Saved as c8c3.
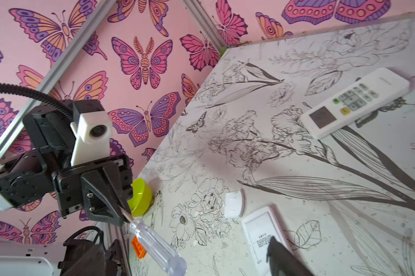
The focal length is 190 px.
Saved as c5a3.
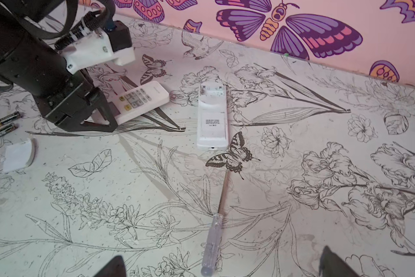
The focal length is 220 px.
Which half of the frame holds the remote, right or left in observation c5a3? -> left
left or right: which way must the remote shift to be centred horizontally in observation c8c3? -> left
